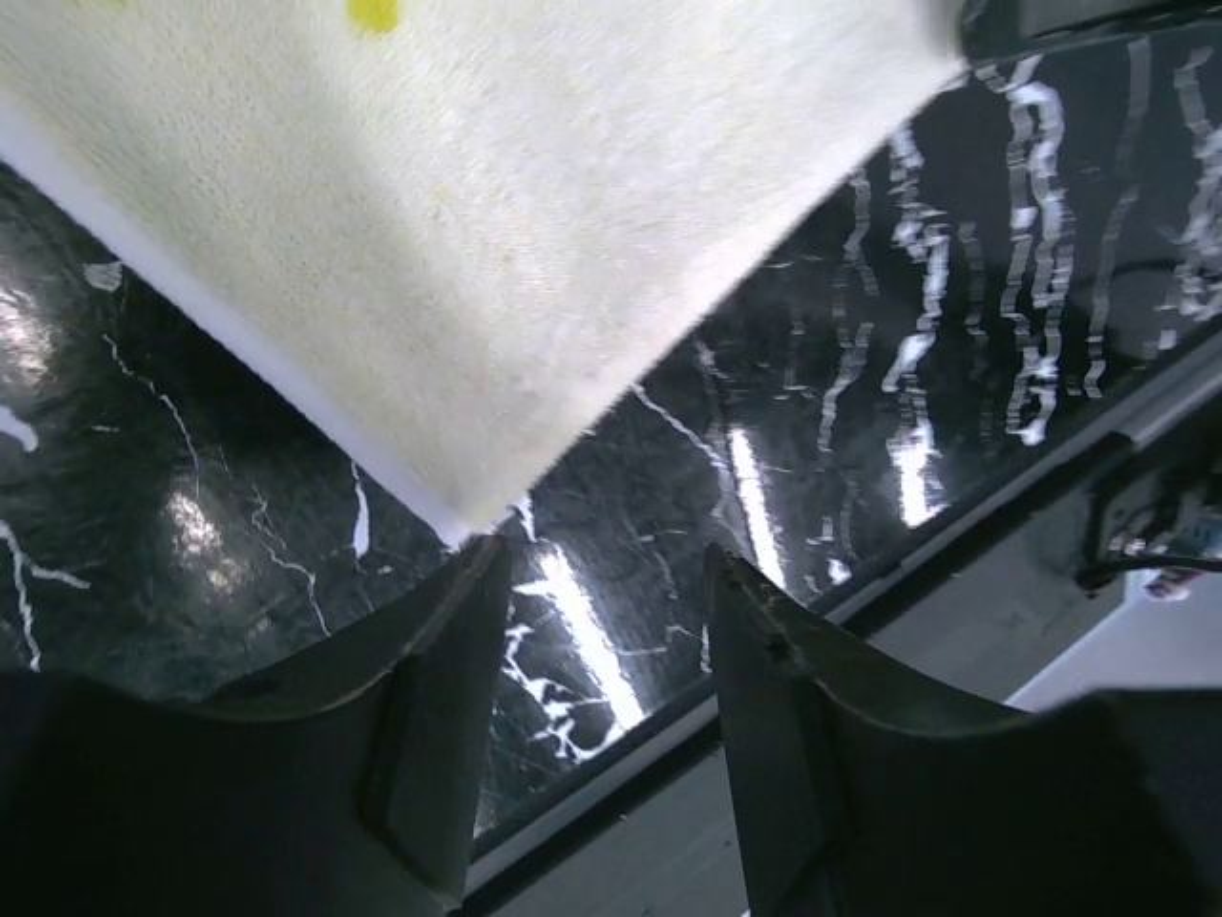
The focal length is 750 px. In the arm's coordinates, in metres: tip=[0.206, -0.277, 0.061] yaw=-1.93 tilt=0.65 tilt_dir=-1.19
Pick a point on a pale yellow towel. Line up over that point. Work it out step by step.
Pale yellow towel: pixel (516, 211)
Spot straight below the gripper: (507, 464)
Gap right in the picture ~ -0.004 m
Gap up in the picture ~ 0.065 m
Picture right, in the arm's axes = (cos(yaw), sin(yaw)) = (cos(-1.93), sin(-1.93)) = (-0.352, -0.936)
Picture up, in the arm's axes = (-sin(yaw), cos(yaw)) = (0.936, -0.352)
Move = gap right * picture right + gap up * picture up = -0.004 * (-0.352, -0.936) + 0.065 * (0.936, -0.352) = (0.062, -0.019) m
New position = tip + move = (0.206, -0.277) + (0.062, -0.019) = (0.268, -0.296) m
Distance to move = sqrt(0.062**2 + (-0.019)**2) = 0.065 m
Lined up before the move (within 0.02 m)? 0.065 >= 0.02, so no
